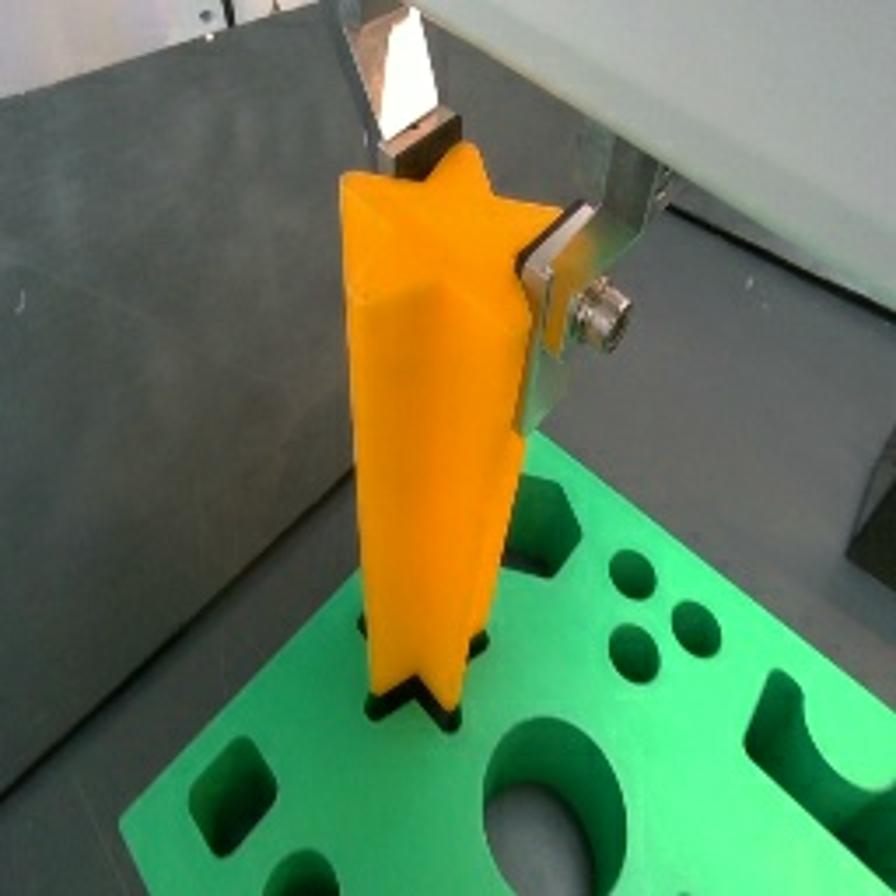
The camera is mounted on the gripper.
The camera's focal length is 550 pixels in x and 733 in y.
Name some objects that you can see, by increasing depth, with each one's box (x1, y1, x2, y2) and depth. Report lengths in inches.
1. green shape sorter board: [122, 438, 896, 896]; 8.3 in
2. black plastic part: [847, 430, 896, 592]; 12.2 in

